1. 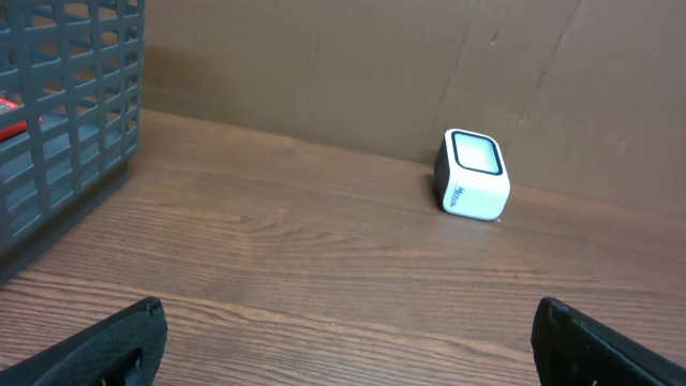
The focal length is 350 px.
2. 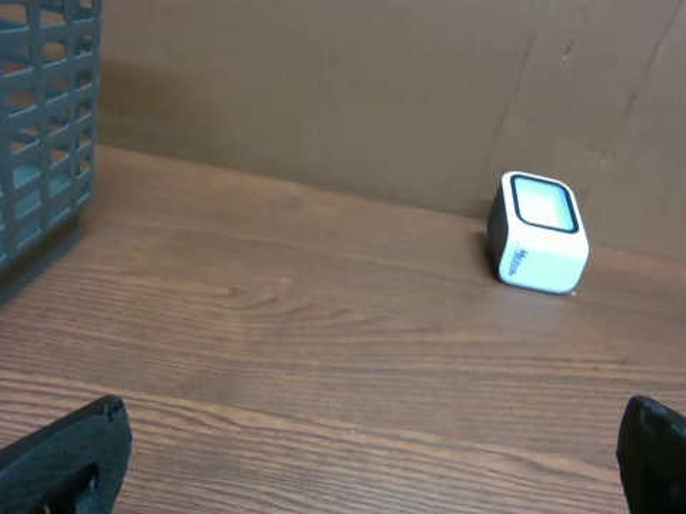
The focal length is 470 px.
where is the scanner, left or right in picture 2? right
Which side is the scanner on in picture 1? right
